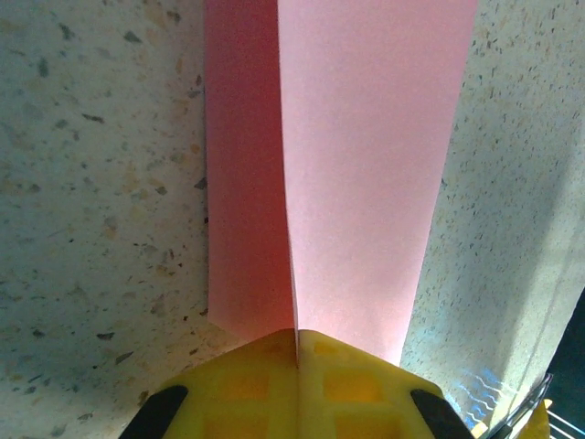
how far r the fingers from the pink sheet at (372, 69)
I'd put it at 79 millimetres.

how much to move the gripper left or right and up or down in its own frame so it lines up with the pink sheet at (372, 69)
It's 20 millimetres right and 65 millimetres up.

